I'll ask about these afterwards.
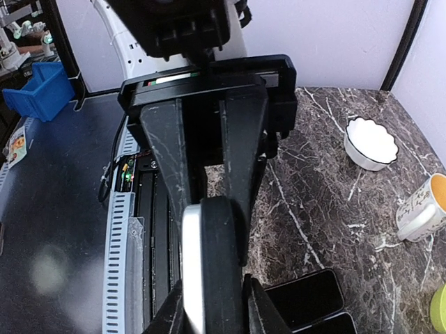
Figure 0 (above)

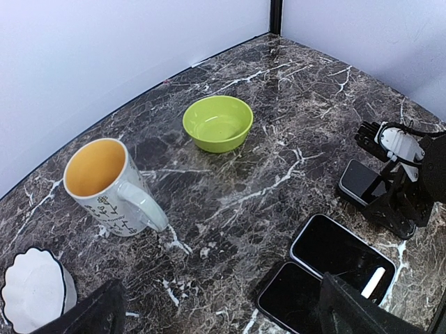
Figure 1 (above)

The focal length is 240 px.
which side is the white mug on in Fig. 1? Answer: Left.
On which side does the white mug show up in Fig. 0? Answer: Right.
